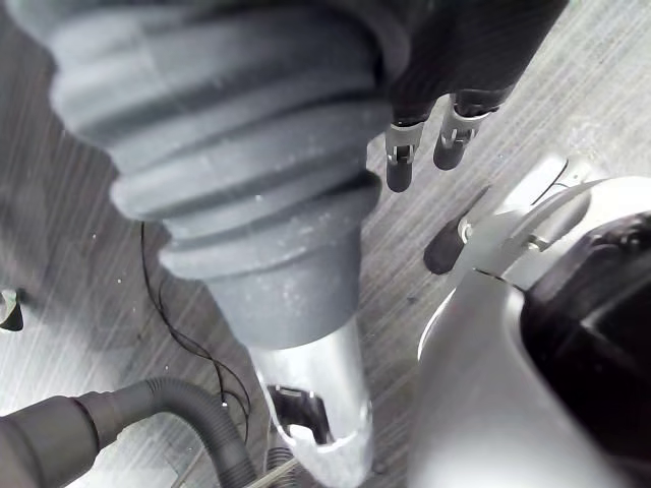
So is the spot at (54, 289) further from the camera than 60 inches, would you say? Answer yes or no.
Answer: No.
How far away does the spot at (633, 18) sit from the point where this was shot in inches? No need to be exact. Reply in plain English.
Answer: Close to 16 inches.
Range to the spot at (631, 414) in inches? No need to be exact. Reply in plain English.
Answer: It's about 4 inches away.
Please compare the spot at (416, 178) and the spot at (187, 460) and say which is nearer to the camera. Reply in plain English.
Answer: That would be the spot at (416, 178).
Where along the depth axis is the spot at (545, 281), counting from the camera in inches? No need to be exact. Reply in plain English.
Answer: About 3 inches.
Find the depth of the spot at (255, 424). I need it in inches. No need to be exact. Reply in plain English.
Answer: That's 29 inches.
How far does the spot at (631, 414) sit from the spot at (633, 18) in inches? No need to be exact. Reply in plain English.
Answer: About 24 inches apart.
